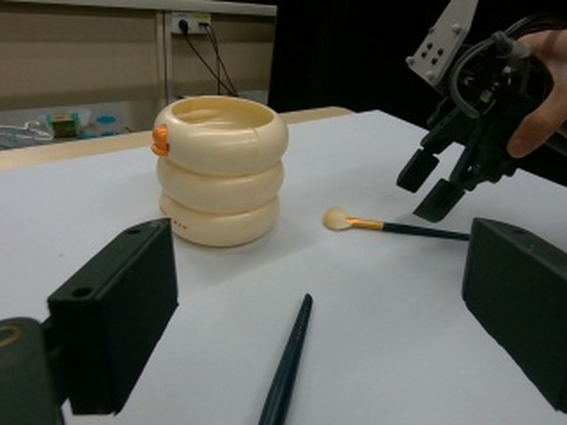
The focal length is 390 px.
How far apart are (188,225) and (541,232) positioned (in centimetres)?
35.9

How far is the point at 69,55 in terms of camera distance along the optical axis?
1396 mm

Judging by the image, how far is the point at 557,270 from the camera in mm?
70

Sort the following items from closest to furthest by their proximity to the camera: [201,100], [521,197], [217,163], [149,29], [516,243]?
[516,243] → [217,163] → [201,100] → [521,197] → [149,29]

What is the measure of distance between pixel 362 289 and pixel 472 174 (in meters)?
0.122

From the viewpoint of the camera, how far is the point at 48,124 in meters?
1.979

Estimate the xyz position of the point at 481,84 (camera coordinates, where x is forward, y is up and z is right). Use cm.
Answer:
(27.7, 9.4, 14.4)

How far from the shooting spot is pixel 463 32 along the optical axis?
27.5 cm

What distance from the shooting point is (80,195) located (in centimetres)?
36.0

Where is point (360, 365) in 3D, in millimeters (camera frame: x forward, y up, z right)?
(235, -94, 47)

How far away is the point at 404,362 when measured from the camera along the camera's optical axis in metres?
0.240

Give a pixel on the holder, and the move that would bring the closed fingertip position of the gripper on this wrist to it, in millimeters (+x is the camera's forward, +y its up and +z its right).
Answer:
[220, 167], offset (155, 39, -55)

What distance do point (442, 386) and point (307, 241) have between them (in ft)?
0.508

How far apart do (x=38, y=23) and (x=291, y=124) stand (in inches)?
47.01

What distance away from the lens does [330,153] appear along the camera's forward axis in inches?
20.26

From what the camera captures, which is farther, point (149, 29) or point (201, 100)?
point (149, 29)

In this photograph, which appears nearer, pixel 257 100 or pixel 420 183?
pixel 420 183

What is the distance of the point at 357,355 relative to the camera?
24.2 cm
